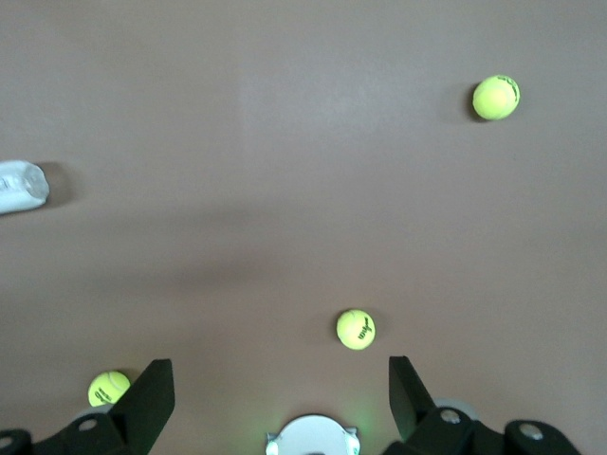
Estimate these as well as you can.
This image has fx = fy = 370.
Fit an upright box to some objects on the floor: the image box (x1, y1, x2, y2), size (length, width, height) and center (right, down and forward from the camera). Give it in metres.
yellow tennis ball: [472, 75, 521, 120]; [0.065, 0.057, 0.061]; [0.302, -0.206, 0.584] m
yellow tennis ball: [337, 309, 376, 350]; [0.063, 0.062, 0.056]; [0.093, 0.179, 0.665] m

